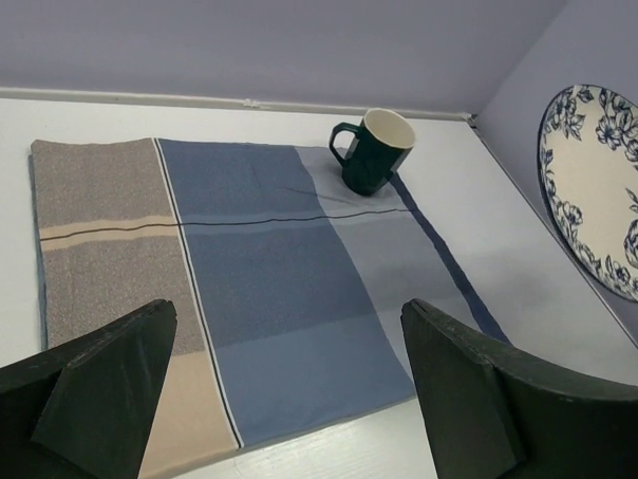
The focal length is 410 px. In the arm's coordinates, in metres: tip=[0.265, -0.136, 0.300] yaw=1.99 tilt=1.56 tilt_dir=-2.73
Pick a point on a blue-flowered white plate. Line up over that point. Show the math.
Blue-flowered white plate: pixel (589, 129)
Spot straight below the gripper: (198, 467)
Error right in the picture ~ 0.318 m
Error up in the picture ~ 0.280 m
Picture right, in the arm's axes = (cos(yaw), sin(yaw)) = (cos(1.99), sin(1.99)) = (-0.407, 0.913)
Picture up, in the arm's axes = (-sin(yaw), cos(yaw)) = (-0.913, -0.407)
Move = error right * picture right + error up * picture up = 0.318 * (-0.407, 0.913) + 0.280 * (-0.913, -0.407) = (-0.385, 0.176) m
Goal = tip + move = (0.265, -0.136) + (-0.385, 0.176) = (-0.120, 0.040) m
Distance to move = sqrt((-0.385)**2 + 0.176**2) = 0.423 m
Lined up before moving (within 0.02 m)? 0.423 >= 0.02, so no
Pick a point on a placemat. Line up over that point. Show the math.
Placemat: pixel (288, 272)
Spot straight below the gripper: (198, 467)
Error right in the picture ~ 0.076 m
Error up in the picture ~ 0.224 m
Picture right, in the arm's axes = (cos(yaw), sin(yaw)) = (cos(1.99), sin(1.99)) = (-0.407, 0.913)
Picture up, in the arm's axes = (-sin(yaw), cos(yaw)) = (-0.913, -0.407)
Move = error right * picture right + error up * picture up = 0.076 * (-0.407, 0.913) + 0.224 * (-0.913, -0.407) = (-0.235, -0.022) m
Goal = tip + move = (0.265, -0.136) + (-0.235, -0.022) = (0.030, -0.158) m
Distance to move = sqrt((-0.235)**2 + (-0.022)**2) = 0.236 m
Lined up before moving (within 0.02 m)? 0.236 >= 0.02, so no
